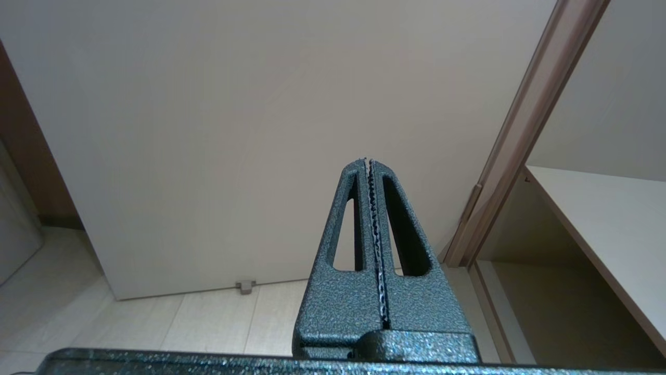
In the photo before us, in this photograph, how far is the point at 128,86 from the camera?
0.543 metres

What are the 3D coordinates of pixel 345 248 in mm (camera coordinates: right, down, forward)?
(34, 161, 884)

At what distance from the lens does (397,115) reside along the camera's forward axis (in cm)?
67.1

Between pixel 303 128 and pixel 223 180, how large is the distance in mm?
197

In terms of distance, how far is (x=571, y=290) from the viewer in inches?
36.04

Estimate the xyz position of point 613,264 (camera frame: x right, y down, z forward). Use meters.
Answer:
(0.432, 0.119, 0.503)

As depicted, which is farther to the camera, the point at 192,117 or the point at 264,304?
the point at 264,304

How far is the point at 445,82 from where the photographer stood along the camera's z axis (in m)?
0.644

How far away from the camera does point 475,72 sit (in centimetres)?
64.0

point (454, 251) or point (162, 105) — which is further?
point (454, 251)

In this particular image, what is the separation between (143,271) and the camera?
785 mm

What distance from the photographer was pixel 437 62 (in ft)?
2.018

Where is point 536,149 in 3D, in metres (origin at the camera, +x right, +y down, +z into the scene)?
(0.454, -0.083, 0.738)

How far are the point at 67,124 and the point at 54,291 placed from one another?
0.564 metres

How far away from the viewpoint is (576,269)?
98.1 cm

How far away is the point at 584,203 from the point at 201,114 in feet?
2.482

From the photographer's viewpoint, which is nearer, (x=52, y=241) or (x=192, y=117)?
(x=192, y=117)

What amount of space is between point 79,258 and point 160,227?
0.451 metres

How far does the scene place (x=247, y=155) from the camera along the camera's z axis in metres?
0.662

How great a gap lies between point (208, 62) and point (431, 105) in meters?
0.422

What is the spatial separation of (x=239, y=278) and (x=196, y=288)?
0.110m
